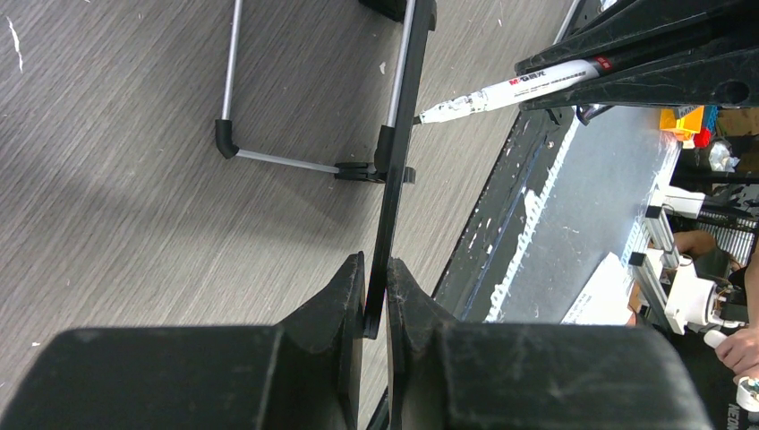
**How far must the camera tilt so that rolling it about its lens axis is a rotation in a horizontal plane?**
around 40 degrees

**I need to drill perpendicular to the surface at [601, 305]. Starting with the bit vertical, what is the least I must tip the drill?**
around 2 degrees

